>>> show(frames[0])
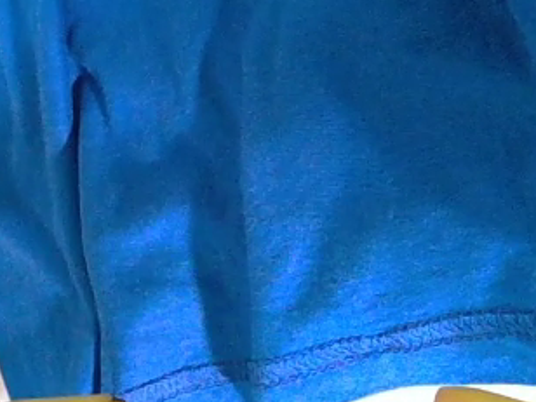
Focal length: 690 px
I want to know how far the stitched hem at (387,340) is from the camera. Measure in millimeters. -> 172 mm
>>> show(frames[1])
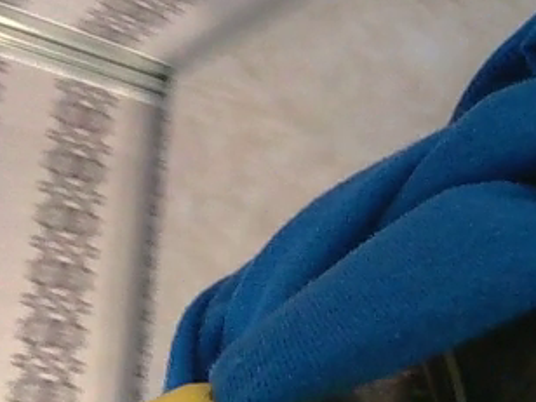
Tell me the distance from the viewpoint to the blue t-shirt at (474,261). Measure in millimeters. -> 78 mm
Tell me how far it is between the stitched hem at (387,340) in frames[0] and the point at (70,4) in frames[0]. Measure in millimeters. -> 151 mm
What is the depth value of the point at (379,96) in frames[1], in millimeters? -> 483 mm
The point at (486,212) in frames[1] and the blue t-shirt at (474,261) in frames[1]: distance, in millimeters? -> 7 mm
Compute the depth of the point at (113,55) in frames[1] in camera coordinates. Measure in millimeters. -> 761 mm
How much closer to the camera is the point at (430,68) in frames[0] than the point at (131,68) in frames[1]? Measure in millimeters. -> 630 mm
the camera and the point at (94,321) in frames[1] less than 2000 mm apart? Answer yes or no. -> Yes
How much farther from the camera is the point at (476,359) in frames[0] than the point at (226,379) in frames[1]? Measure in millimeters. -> 82 mm
